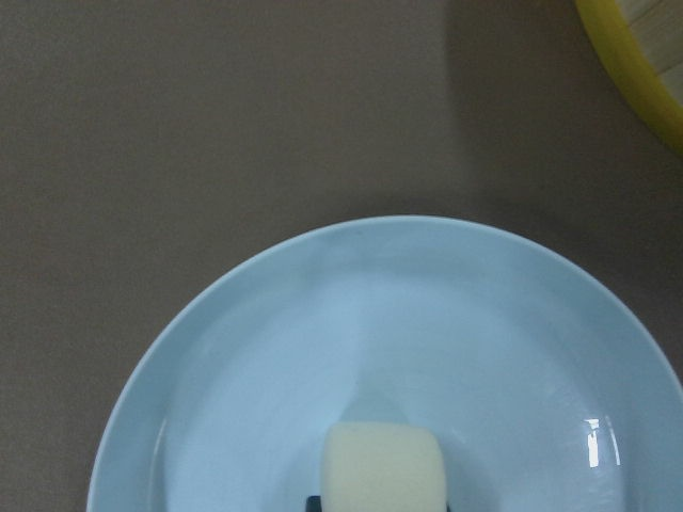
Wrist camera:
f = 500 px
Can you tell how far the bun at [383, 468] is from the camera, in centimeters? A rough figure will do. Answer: 12
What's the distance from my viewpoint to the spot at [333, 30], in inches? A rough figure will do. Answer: 7
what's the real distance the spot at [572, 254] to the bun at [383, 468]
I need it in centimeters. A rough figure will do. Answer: 10
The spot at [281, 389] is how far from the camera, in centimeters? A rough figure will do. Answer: 16
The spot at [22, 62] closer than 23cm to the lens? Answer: Yes.
